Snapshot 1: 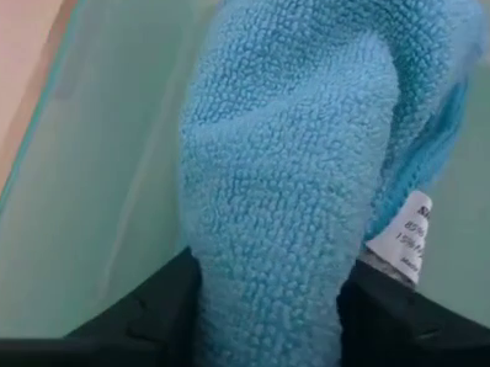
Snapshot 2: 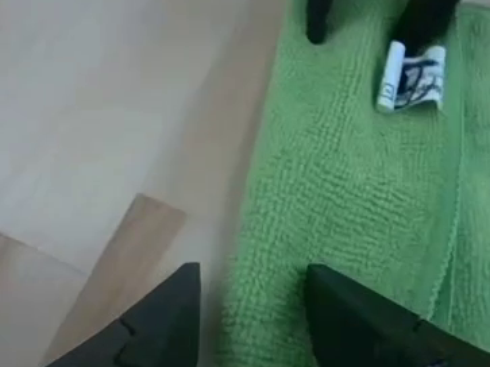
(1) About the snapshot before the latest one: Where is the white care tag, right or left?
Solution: right
